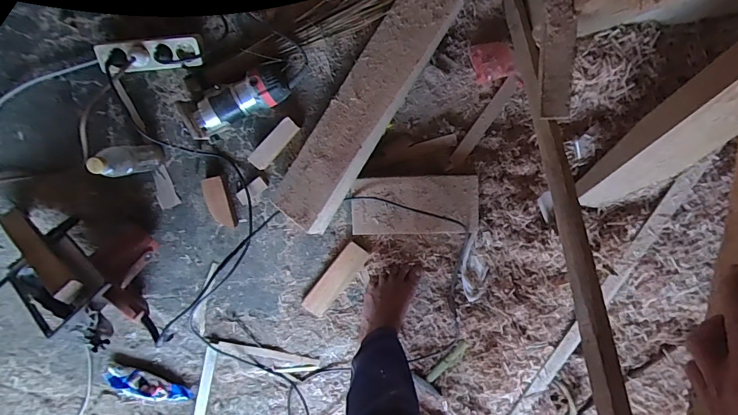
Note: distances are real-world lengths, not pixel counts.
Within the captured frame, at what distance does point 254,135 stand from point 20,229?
1.687 feet

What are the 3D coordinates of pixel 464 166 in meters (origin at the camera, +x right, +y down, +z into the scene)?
(0.203, -0.086, 0.889)

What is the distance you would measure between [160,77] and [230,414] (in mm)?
795

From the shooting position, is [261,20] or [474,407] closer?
[261,20]

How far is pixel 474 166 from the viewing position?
0.89 meters

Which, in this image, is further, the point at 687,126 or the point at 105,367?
the point at 105,367

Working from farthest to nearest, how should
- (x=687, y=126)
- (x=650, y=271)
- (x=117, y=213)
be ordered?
(x=117, y=213), (x=650, y=271), (x=687, y=126)

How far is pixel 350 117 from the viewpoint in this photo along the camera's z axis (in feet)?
2.69

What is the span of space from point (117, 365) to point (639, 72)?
126.9 centimetres

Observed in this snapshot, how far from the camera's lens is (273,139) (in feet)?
2.82

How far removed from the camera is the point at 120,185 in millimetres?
901

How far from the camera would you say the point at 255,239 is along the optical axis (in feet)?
3.04

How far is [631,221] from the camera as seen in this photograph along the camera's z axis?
2.671ft

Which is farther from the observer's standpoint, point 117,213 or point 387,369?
point 117,213

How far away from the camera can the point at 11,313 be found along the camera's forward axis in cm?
100.4

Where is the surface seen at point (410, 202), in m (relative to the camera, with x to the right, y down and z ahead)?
(0.086, -0.010, 0.871)

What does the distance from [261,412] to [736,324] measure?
1000 mm

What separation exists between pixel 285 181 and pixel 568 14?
1.889 ft

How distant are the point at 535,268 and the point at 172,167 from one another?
798 mm

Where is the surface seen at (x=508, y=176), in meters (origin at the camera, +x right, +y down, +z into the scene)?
(0.290, -0.065, 0.874)

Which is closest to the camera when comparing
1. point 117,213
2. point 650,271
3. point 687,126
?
point 687,126

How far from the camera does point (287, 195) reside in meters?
0.85

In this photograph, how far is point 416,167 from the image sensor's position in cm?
90.5
